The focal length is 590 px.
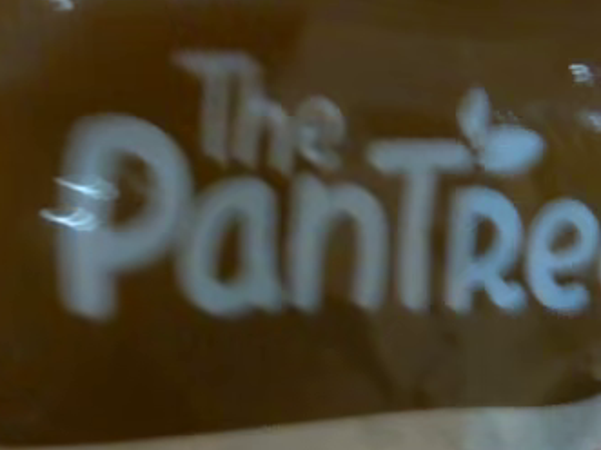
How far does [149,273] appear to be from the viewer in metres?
0.041

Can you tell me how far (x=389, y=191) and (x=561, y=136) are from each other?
0.051 feet

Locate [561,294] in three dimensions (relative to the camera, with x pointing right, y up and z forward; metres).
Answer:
(0.023, -0.006, 0.052)

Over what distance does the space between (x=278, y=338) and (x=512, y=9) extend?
3.2cm

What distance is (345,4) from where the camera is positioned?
1.70 inches

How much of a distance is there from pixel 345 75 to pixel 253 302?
0.018m

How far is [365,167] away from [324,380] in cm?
1.7

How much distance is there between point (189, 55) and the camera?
0.041 meters

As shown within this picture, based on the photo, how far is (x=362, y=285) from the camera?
0.047 metres

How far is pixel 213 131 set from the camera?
42 millimetres

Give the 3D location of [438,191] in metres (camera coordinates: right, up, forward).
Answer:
(0.011, 0.003, 0.048)

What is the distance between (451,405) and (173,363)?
0.93 inches

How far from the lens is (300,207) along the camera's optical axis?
4.5cm

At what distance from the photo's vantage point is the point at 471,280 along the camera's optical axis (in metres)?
0.050

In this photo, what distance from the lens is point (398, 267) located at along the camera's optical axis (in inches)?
1.88

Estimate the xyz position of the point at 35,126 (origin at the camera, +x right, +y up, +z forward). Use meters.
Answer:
(-0.018, 0.007, 0.039)

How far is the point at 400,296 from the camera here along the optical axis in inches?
1.89
